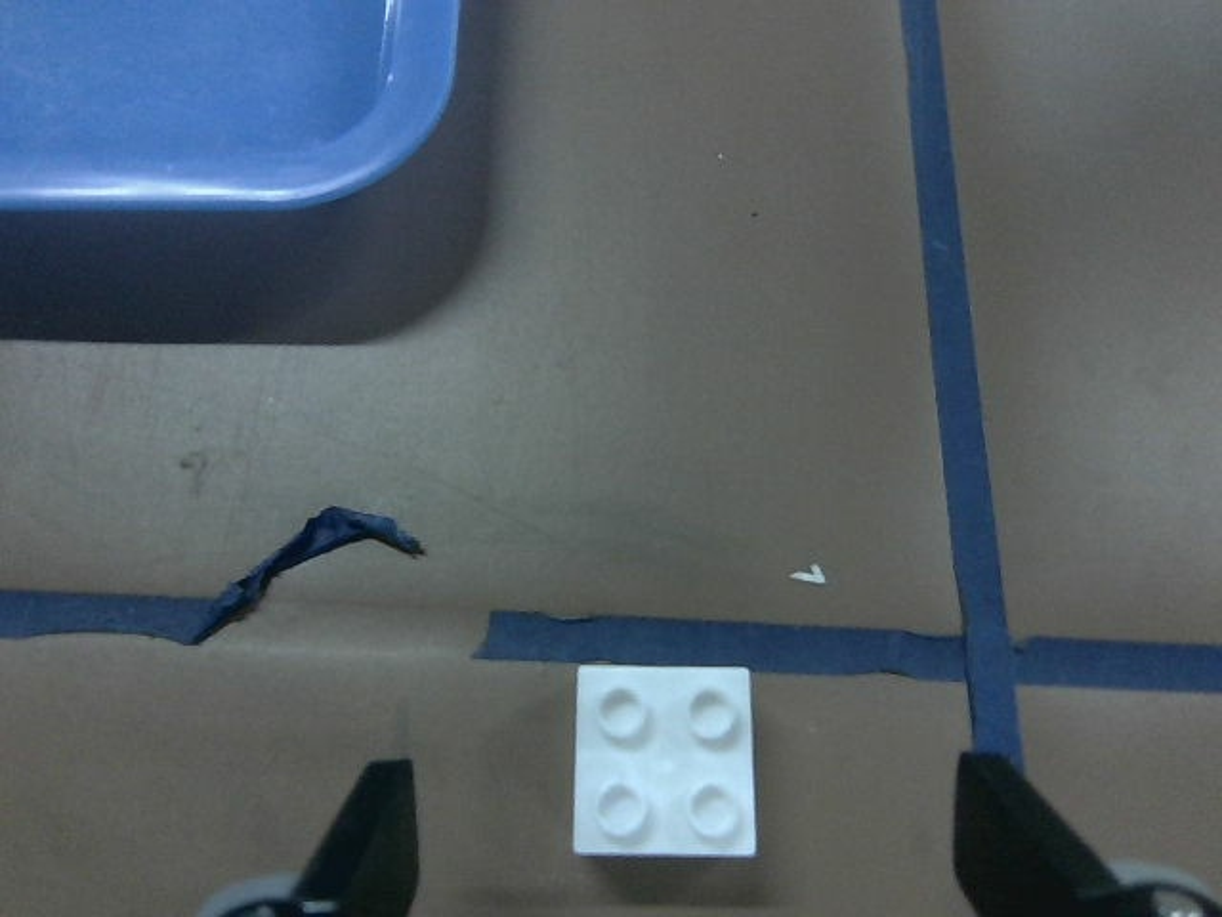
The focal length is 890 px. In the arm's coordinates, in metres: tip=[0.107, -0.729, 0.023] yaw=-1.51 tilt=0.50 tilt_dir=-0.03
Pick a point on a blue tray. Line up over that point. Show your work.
Blue tray: pixel (138, 104)
Where the gripper would land: (680, 778)
Gap right in the picture ≈ -0.131 m
Gap up in the picture ≈ 0.166 m
Picture right, in the arm's axes = (cos(yaw), sin(yaw)) = (cos(-1.51), sin(-1.51)) = (0.061, -0.998)
Picture up, in the arm's axes = (-sin(yaw), cos(yaw)) = (0.998, 0.061)
Move = gap right × picture right + gap up × picture up = -0.131 × (0.061, -0.998) + 0.166 × (0.998, 0.061) = (0.158, 0.141) m
New position = tip + move = (0.107, -0.729) + (0.158, 0.141) = (0.265, -0.588) m
Length of the move = √(0.158² + 0.141²) = 0.212 m
Already lined up (within 0.02 m)? 0.212 ≥ 0.02, so no
